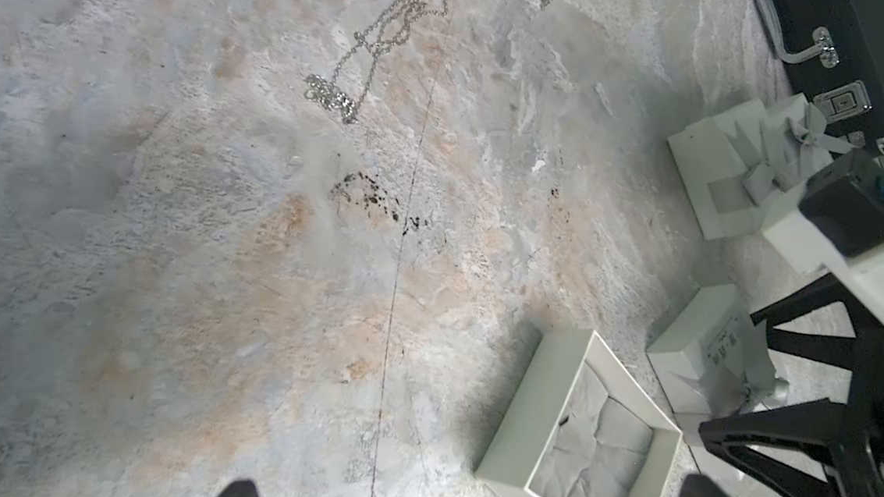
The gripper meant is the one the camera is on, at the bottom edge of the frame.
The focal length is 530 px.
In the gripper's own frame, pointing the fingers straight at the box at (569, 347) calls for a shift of 4.7 cm to the right and 8.2 cm down.
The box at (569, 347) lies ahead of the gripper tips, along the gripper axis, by 12.7 cm.
